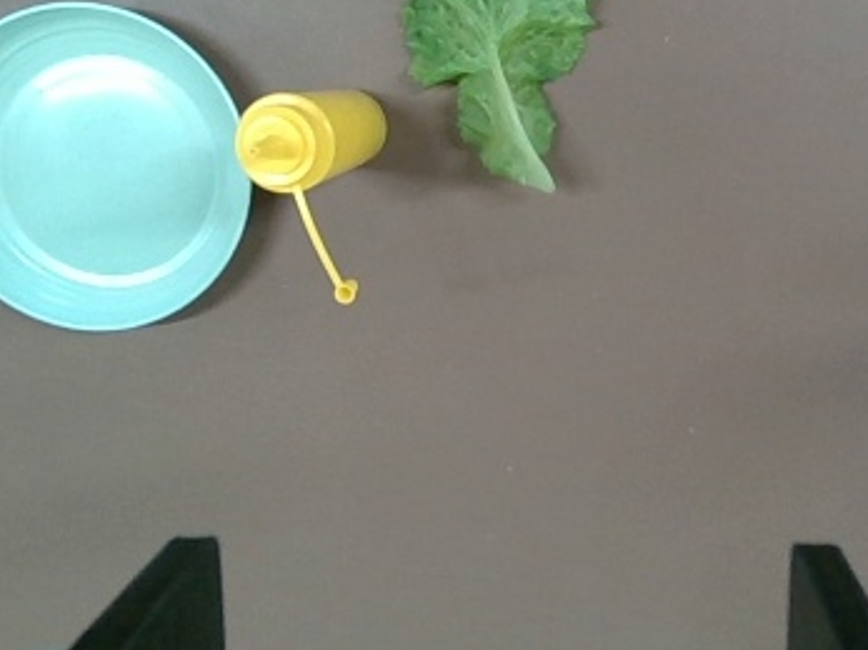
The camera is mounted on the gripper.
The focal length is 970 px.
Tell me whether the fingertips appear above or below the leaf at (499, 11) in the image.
In the image, the fingertips are below the leaf at (499, 11).
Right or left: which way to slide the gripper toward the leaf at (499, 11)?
I'm going with left.
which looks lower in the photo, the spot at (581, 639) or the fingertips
The spot at (581, 639) is lower in the photo.
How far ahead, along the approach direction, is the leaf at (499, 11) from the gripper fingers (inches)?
Estimated 16.6 in.
